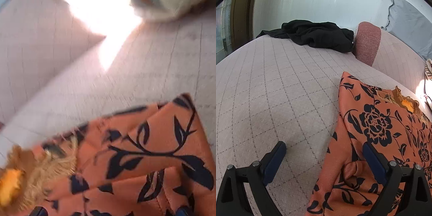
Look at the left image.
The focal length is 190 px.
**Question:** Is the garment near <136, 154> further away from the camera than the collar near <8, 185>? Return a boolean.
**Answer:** False

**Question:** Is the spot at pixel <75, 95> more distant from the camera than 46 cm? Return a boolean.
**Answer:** False

